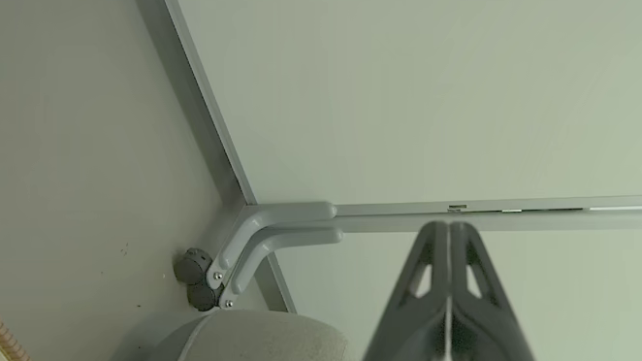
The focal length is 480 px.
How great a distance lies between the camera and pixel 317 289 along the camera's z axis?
44.51 inches

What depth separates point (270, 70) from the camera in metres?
0.829

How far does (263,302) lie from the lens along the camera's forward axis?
1.093 m

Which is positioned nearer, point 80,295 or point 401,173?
point 80,295

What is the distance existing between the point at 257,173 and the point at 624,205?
706 mm

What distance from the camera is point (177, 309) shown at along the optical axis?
885 millimetres

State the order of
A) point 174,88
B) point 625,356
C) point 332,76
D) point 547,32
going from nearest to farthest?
point 547,32 → point 332,76 → point 174,88 → point 625,356

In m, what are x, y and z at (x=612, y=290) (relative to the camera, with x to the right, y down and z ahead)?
(0.637, 0.242, 0.933)

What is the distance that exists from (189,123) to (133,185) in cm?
19.0

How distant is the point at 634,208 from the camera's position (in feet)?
2.634

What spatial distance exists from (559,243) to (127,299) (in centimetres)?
77.4

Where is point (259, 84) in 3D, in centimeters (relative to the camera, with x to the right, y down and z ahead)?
(-9.8, -15.9, 85.2)

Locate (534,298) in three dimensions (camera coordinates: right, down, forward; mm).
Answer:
(479, 267, 998)

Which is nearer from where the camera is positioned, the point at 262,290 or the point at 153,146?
the point at 153,146

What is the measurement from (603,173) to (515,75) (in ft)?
0.853

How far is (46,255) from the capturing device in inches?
25.79

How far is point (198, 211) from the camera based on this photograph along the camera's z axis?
37.91 inches

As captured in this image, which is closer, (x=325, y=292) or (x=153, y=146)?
(x=153, y=146)

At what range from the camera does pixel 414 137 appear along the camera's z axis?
83.7cm

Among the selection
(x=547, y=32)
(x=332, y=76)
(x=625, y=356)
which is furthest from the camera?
(x=625, y=356)

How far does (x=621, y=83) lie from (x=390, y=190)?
448mm

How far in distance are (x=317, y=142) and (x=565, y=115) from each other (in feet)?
1.434

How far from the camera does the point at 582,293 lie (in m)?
0.960
